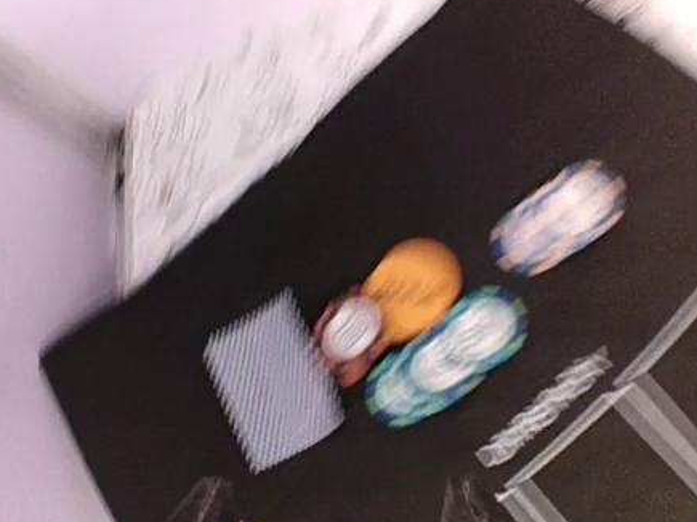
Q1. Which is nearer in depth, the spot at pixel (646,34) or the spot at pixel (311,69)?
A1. From the camera's viewpoint, the closer of the spot at pixel (646,34) and the spot at pixel (311,69) is the spot at pixel (646,34).

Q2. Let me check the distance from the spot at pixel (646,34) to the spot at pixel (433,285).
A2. The real-world distance between the spot at pixel (646,34) and the spot at pixel (433,285) is approximately 22.1 centimeters.

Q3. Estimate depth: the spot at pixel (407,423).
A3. The camera sees the spot at pixel (407,423) at a depth of 29.1 centimeters.

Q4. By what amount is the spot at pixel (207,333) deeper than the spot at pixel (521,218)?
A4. Along the optical axis, the spot at pixel (207,333) is offset behind the spot at pixel (521,218) by 5.0 centimeters.

